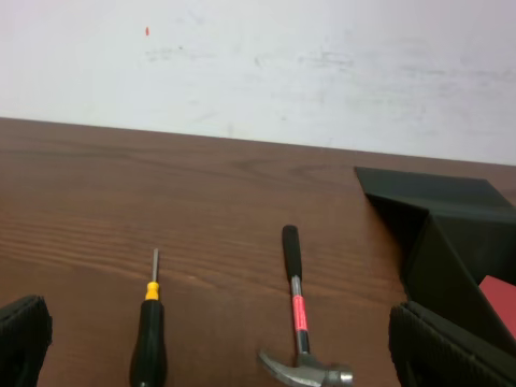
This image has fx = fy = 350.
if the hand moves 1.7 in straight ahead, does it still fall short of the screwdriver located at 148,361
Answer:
yes
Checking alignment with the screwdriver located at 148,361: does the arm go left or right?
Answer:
left
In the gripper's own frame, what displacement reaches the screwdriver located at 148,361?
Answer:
2.0 in to the left, 5.4 in down, 3.7 in forward
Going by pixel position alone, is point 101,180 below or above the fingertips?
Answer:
above
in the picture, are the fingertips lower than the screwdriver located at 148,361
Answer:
no
